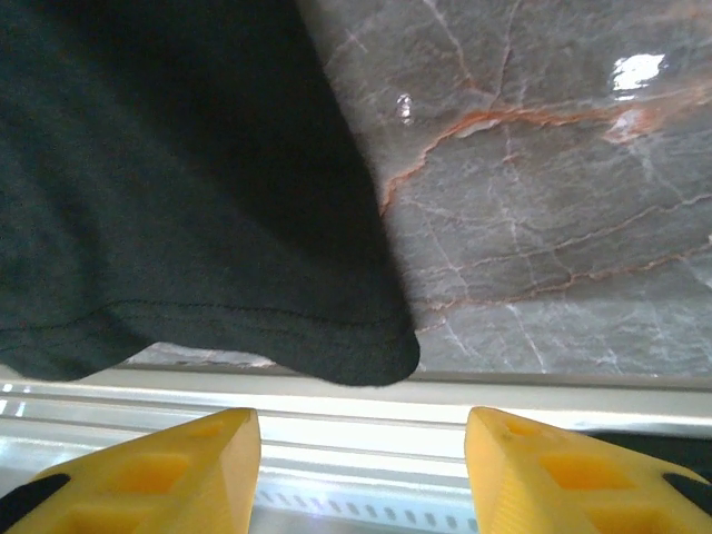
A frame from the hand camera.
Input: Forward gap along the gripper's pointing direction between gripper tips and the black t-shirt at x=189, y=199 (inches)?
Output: 0.9 inches.
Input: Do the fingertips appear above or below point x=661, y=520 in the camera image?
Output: Above.
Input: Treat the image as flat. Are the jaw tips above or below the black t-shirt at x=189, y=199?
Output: Below.
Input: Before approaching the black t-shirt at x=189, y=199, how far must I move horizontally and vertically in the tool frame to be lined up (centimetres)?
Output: 3.7 centimetres to the left, 4.4 centimetres up.
